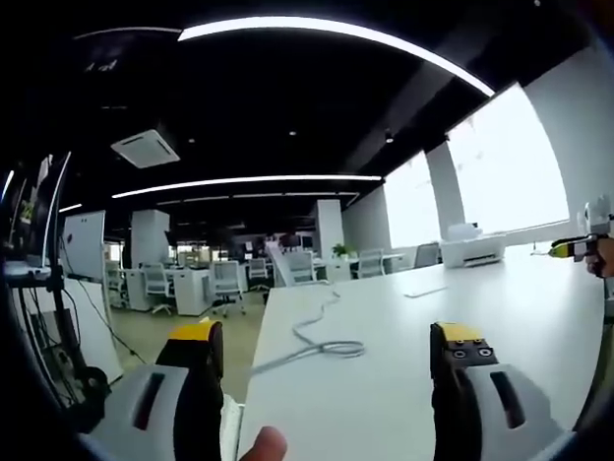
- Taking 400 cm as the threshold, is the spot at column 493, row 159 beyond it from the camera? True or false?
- false
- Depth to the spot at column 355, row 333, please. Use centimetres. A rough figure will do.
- around 36 cm
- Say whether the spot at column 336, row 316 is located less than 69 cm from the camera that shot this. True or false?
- true
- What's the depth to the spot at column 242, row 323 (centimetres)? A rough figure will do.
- around 263 cm
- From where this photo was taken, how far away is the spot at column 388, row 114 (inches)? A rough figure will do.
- around 97 in
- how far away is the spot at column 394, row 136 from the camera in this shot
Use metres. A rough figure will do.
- around 3.03 m
